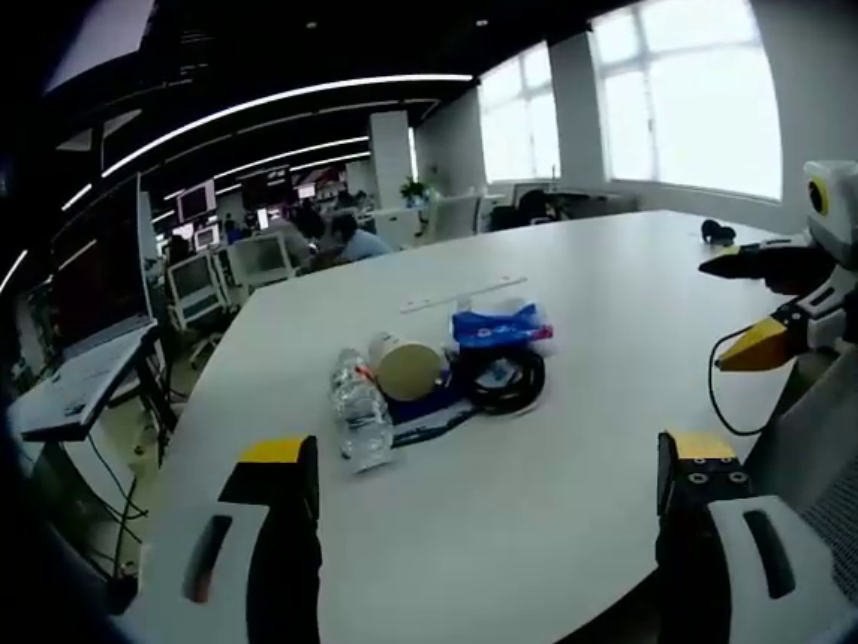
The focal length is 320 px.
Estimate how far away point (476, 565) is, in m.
0.171
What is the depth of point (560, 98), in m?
2.802
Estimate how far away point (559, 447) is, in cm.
27.4
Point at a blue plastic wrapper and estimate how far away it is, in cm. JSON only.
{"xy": [515, 328], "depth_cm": 43.1}
